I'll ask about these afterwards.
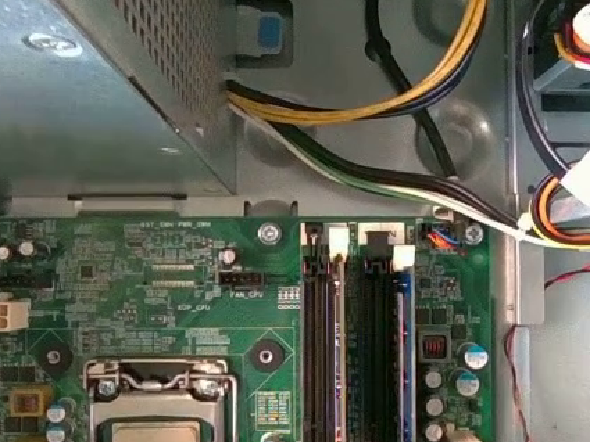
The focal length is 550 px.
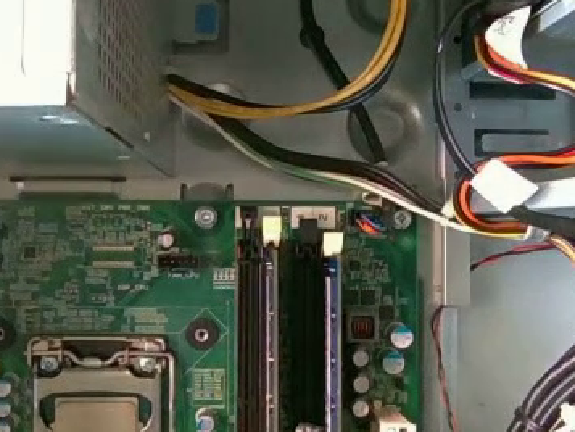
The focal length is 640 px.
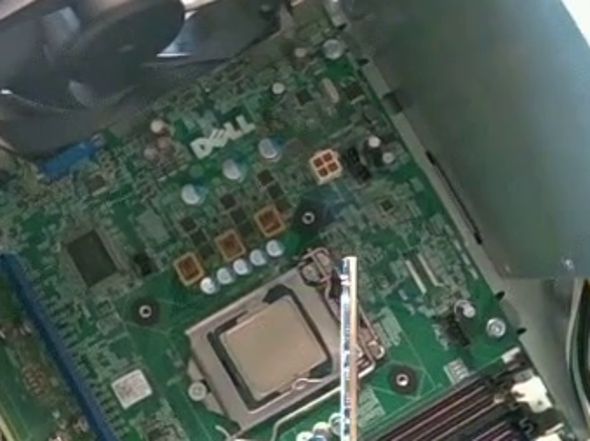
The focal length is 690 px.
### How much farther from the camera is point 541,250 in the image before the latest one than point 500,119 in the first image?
5.0 centimeters

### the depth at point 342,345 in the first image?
17.5 centimeters

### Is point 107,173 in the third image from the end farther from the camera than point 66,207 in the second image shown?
no

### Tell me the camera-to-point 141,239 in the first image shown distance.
19.8 centimeters

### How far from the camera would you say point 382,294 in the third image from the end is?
18.2 centimeters

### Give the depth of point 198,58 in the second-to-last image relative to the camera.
24.9 centimeters

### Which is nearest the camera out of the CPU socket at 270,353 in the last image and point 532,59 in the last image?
point 532,59 in the last image

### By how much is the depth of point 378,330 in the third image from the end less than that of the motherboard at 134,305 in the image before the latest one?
5.3 centimeters

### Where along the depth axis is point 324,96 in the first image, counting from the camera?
21.3 centimeters

